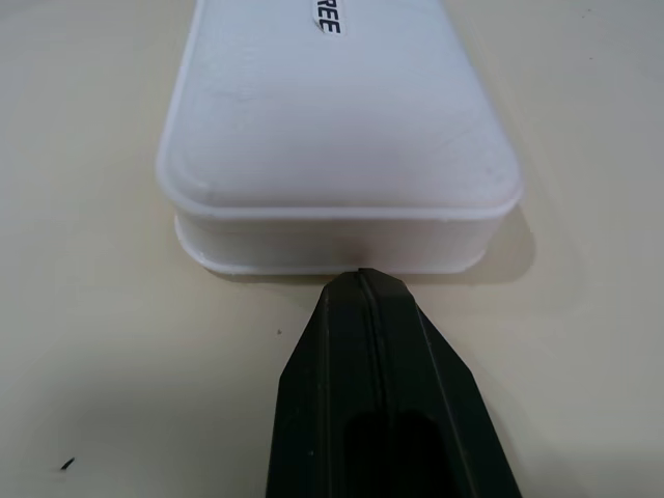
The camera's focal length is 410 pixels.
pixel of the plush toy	No plush toy in this image
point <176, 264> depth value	9.9 cm
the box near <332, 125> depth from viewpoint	8.8 cm
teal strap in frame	No
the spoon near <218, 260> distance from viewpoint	Spoon not visible
